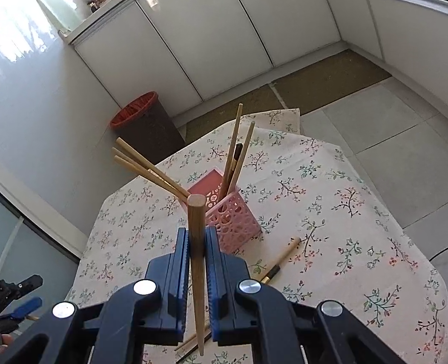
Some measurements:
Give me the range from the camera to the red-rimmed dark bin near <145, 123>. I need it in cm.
~104 cm
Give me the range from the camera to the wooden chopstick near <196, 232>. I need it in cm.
~11 cm
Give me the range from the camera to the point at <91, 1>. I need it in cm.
~120 cm
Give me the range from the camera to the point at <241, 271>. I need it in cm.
~9 cm
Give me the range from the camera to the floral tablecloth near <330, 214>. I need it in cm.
~35 cm
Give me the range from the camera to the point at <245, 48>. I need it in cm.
~111 cm
